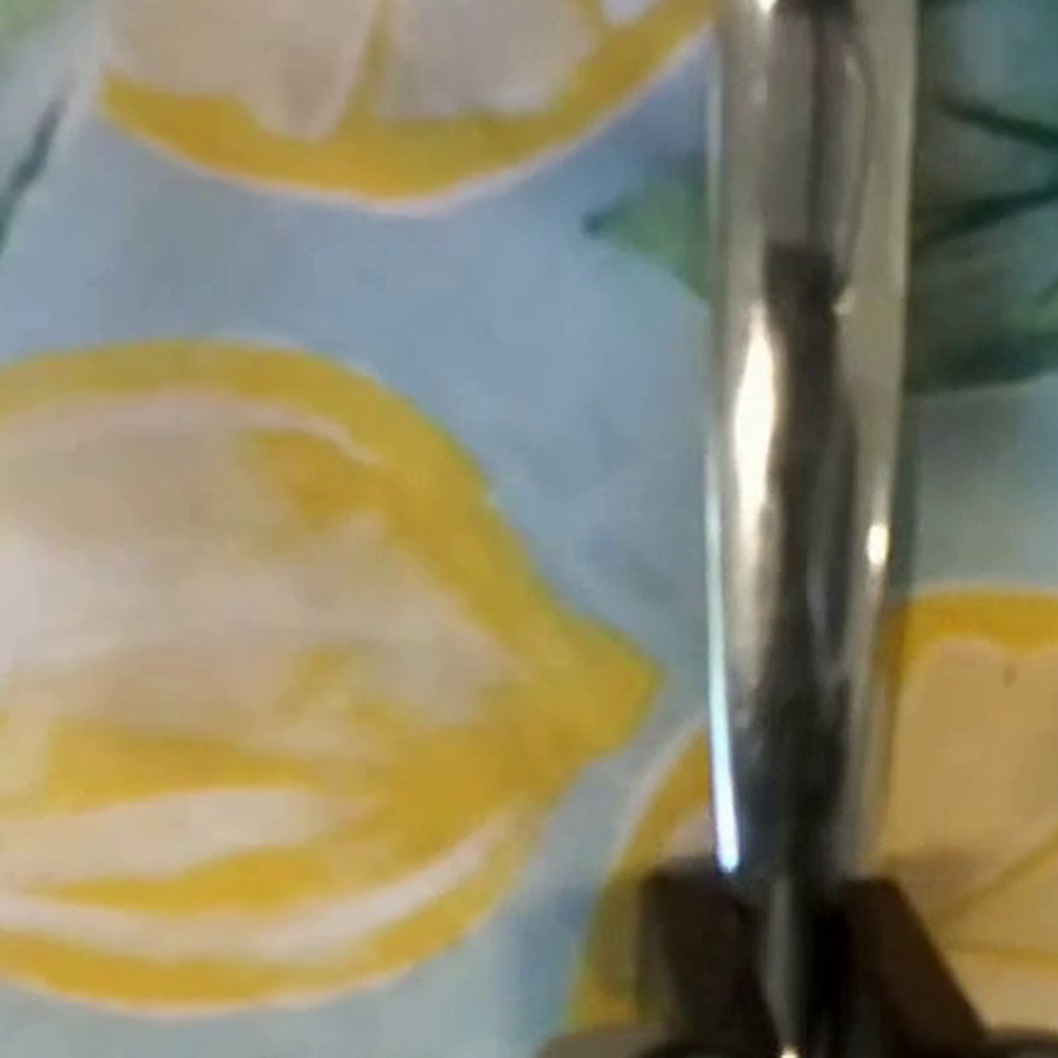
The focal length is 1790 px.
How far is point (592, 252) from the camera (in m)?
0.153
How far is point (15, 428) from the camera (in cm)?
16.0
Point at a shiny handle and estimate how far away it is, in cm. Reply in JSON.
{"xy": [817, 13], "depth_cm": 14.0}
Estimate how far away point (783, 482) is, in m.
0.153
